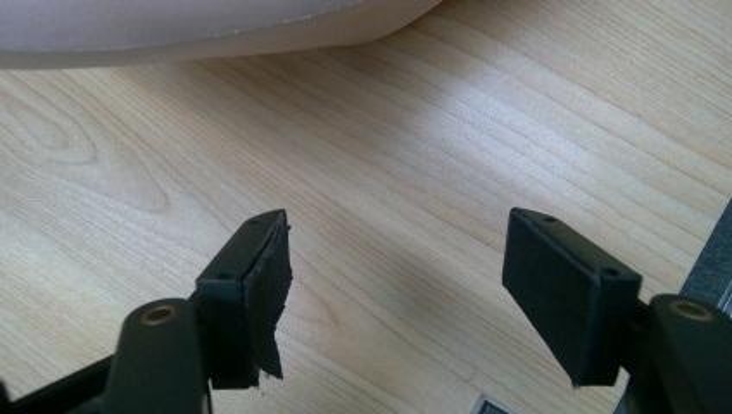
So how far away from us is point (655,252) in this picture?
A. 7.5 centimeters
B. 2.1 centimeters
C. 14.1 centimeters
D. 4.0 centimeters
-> C
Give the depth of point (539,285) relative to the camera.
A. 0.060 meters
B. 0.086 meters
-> B
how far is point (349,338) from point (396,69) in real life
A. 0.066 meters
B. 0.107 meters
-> B
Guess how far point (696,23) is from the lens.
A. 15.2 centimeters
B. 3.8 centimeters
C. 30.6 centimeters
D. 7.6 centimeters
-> A
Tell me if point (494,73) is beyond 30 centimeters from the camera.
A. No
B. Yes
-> A
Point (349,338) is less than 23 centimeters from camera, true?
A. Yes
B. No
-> A
